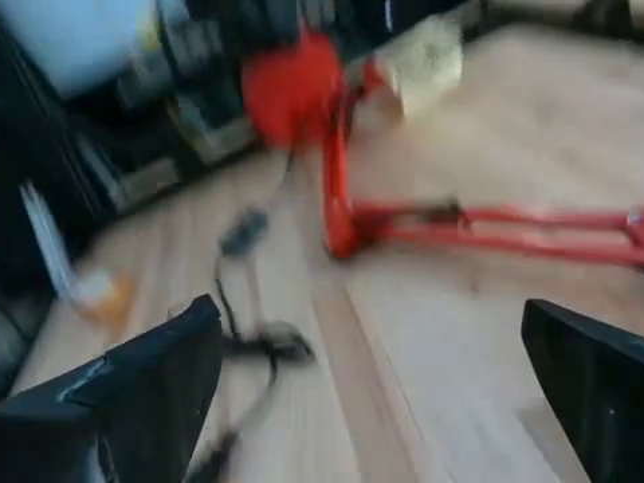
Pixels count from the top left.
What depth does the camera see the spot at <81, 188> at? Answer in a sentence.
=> The camera is separated from the spot at <81, 188> by 65.8 centimeters.
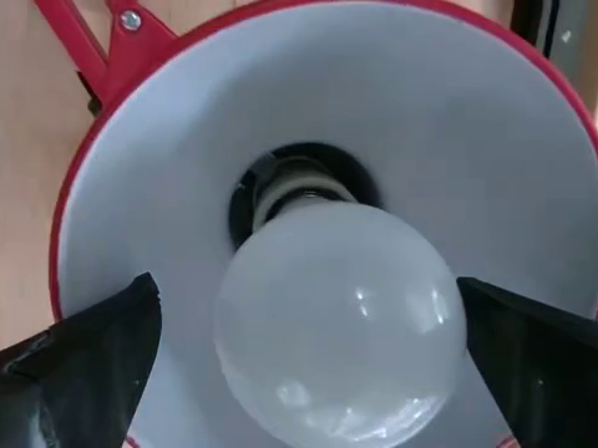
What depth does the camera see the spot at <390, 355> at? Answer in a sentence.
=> The camera is separated from the spot at <390, 355> by 8.4 centimeters.
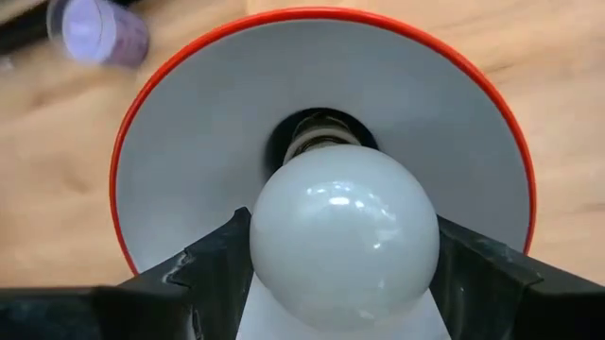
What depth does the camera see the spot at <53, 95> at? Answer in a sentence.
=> The camera is separated from the spot at <53, 95> by 29.3 centimeters.
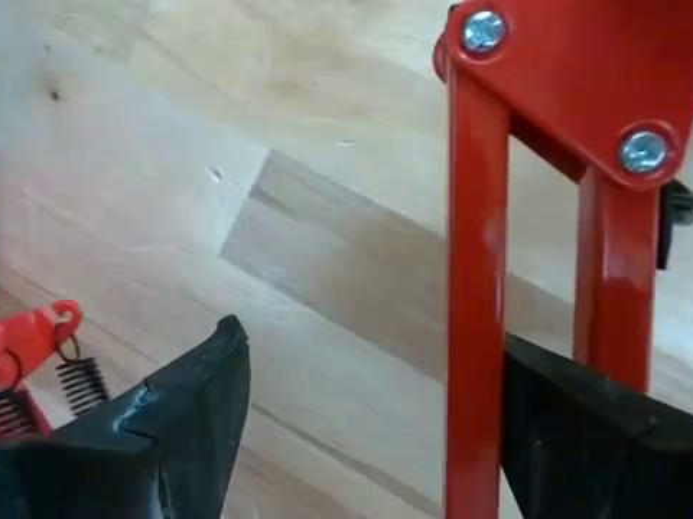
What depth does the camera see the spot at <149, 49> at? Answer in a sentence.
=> The camera is separated from the spot at <149, 49> by 17.1 centimeters.
